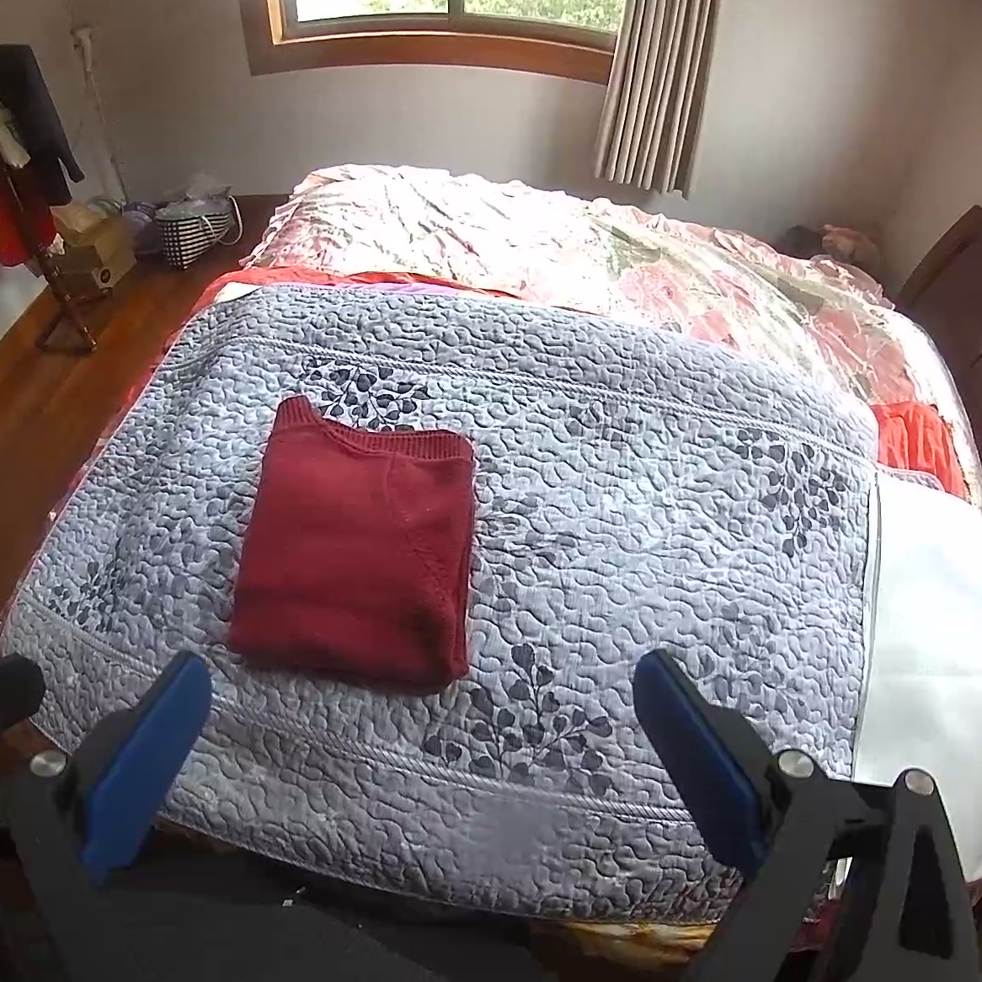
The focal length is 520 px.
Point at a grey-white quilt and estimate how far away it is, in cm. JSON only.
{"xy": [675, 492], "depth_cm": 56.7}
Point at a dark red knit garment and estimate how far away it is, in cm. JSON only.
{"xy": [357, 549], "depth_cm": 50.7}
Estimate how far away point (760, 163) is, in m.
1.280
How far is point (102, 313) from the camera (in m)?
1.881
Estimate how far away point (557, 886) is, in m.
0.409
